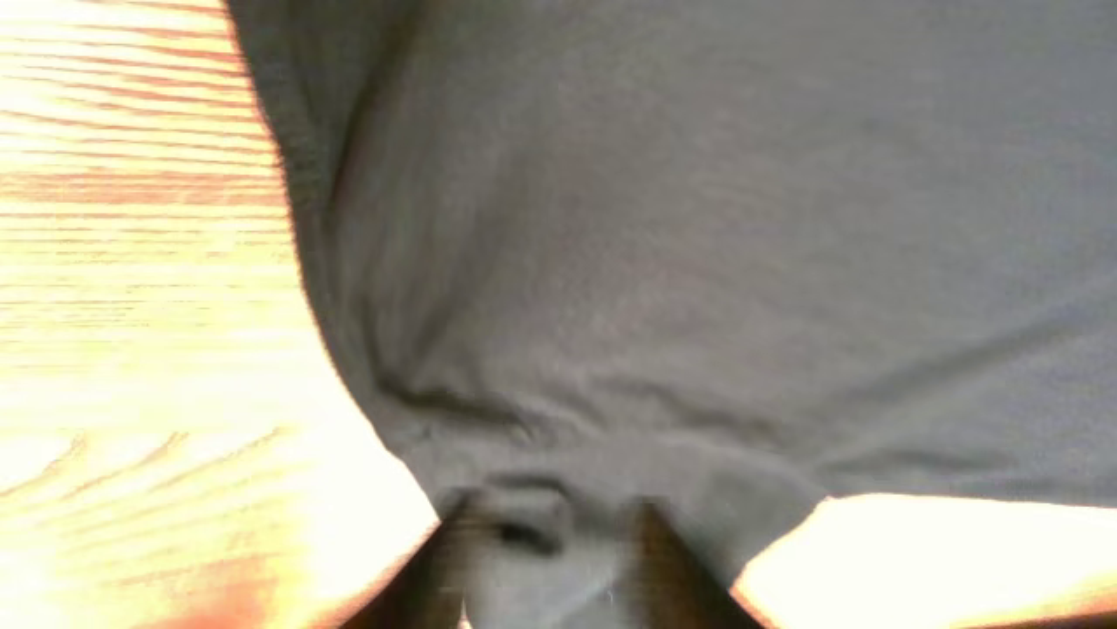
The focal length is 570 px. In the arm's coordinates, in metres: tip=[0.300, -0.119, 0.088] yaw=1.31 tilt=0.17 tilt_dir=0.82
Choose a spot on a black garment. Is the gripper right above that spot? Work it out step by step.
Black garment: at (707, 229)
Going straight down, the gripper lands at: (512, 263)
Gap right in the image ≈ 0.063 m
Gap up in the image ≈ 0.009 m
Image right, in the arm's axes = (cos(yaw), sin(yaw)) = (cos(1.31), sin(1.31)) = (0.258, 0.966)
Image up, in the arm's axes = (-sin(yaw), cos(yaw)) = (-0.966, 0.258)
Move = gap right × image right + gap up × image up = 0.063 × (0.258, 0.966) + 0.009 × (-0.966, 0.258) = (0.008, 0.063) m
Target = tip + move = (0.300, -0.119) + (0.008, 0.063) = (0.308, -0.056) m
Distance to move = √(0.008² + 0.063²) = 0.064 m
Lined up (within 0.02 m)? 0.064 ≥ 0.02, so no
